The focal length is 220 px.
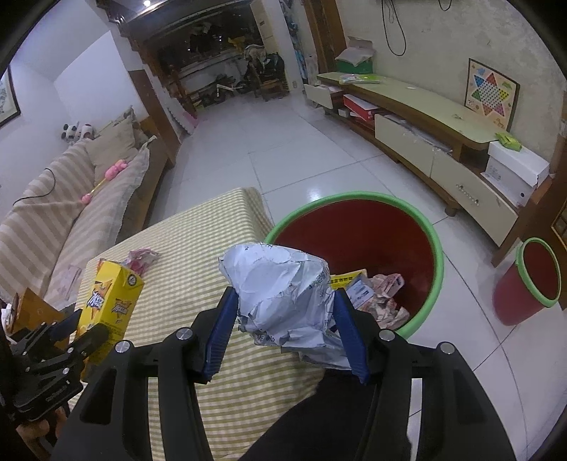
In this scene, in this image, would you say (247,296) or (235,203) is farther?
(235,203)

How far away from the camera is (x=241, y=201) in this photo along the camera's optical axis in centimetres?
43.6

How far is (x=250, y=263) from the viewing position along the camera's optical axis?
4.40 inches

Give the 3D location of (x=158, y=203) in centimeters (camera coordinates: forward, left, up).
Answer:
(146.3, 95.4, 27.4)

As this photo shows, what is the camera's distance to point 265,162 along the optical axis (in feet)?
4.598

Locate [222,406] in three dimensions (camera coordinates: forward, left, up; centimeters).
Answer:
(19.6, 7.3, -19.9)

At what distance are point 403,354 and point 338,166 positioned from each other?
1248 mm

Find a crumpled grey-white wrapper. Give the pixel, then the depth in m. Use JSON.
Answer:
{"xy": [284, 294], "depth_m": 0.097}

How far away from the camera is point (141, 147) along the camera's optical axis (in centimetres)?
133.5

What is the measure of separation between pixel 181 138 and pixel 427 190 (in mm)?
2708

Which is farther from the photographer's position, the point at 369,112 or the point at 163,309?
the point at 369,112

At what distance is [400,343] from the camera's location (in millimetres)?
64

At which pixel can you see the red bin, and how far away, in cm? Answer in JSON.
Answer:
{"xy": [436, 262], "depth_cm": 22.0}

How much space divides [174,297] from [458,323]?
32.06 inches

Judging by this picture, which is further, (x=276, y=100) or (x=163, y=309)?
(x=276, y=100)

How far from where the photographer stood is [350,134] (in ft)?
4.616

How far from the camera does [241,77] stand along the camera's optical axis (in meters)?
3.455

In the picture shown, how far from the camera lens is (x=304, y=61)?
220.6 cm

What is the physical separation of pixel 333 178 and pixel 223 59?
4084mm
